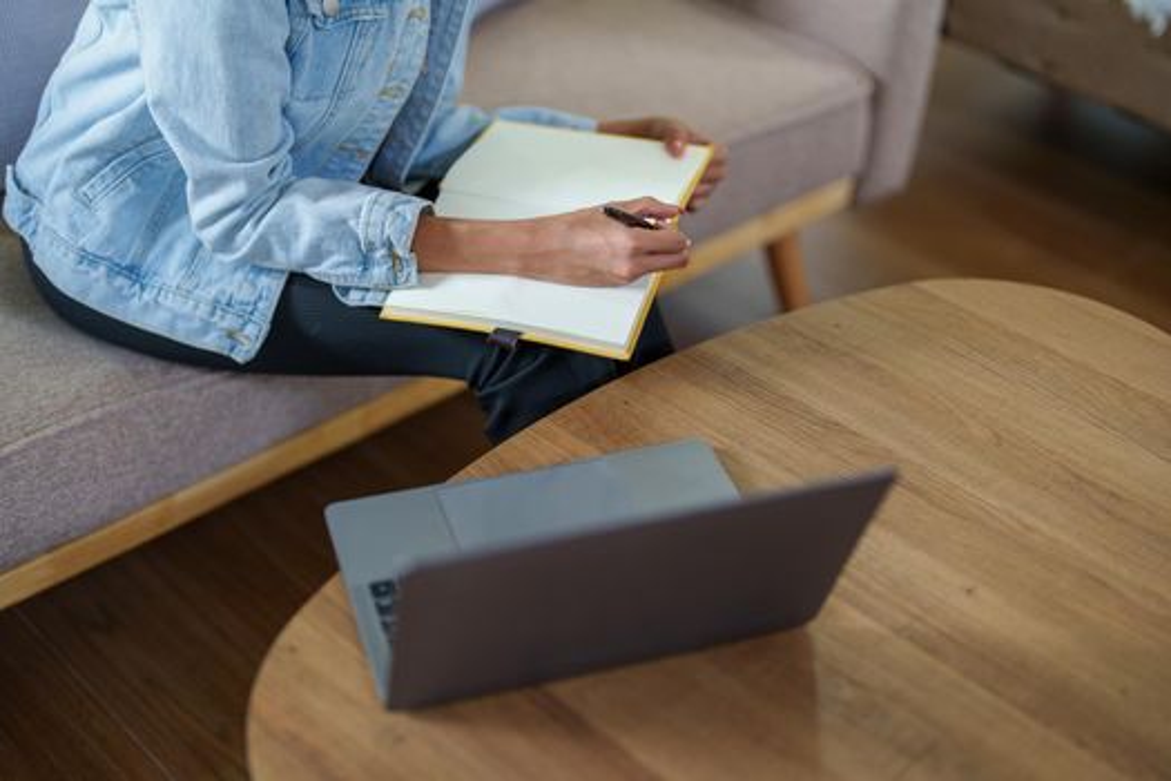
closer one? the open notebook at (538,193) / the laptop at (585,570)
The laptop is closer to the camera.
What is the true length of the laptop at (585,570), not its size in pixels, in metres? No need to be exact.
Maybe 0.3m.
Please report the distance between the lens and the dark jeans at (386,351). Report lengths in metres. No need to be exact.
It's about 1.9m away.
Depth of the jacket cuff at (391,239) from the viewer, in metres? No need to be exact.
Approximately 1.8m.
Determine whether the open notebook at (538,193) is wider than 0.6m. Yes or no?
no
